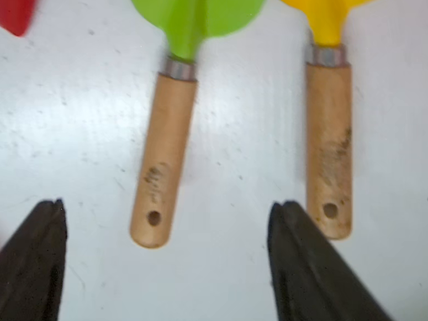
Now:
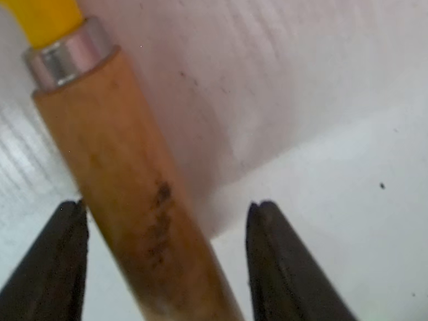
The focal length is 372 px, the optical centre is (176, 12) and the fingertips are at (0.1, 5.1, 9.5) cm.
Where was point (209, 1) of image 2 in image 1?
[382, 63]
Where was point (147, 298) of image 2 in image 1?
[322, 176]
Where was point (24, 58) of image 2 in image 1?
[307, 46]
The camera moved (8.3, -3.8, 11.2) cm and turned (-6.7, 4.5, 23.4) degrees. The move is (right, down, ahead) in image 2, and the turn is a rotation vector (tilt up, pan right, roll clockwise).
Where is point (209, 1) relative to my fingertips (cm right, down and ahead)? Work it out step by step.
In image 1: (382, 63)
Lens distortion: small
With the camera's turn undone = (382, 63) rotated by (6.7, -4.5, -23.4) degrees = (341, -58)
Shift in x = 341 - 209 = 132 px
Pixels from centre = 341 - 176 = 165 px
Depth = (focal length * move right - pixels from centre * move ahead) / shift = (372 * 8.3 - 165 * 11.2) / 132 = (3087.6 - 1848) / 132 = 1239.6 / 132 = 9.4 cm
Right of the camera = (x - centre x) * depth / focal length = (209 - 176) * 9.4 / 372 = 0.8 cm
Down from the camera = (y - centre y) * depth / focal length = (1 - 12) * 9.4 / 372 = -0.3 cm
Offset = (right, down, depth) - fingertips = (0.8, -0.3, 9.4) - (0.1, 5.1, 9.5) = (0.7, -5.4, -0.1) cm
Would closing now pinch that exact spot? no
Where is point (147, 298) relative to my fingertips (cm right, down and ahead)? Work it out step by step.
In image 1: (322, 176)
Lens distortion: small
With the camera's turn undone = (322, 176) rotated by (6.7, -4.5, -23.4) degrees = (326, 63)
Shift in y = 63 - 298 = -235 px
Pixels from centre = 63 - 12 = 51 px
Depth = (focal length * move down - pixels from centre * move ahead) / shift = (372 * (-3.8) - 51 * 11.2) / (-235) = (-1413.6 - 571.2) / (-235) = -1984.8 / (-235) = 8.4 cm
Right of the camera ~ -0.6 cm
Down from the camera ~ 6.0 cm
Offset = (right, down, depth) - fingertips = (-0.6, 6.0, 8.4) - (0.1, 5.1, 9.5) = (-0.7, 0.9, -1.1) cm
Would closing now pinch that exact spot? yes
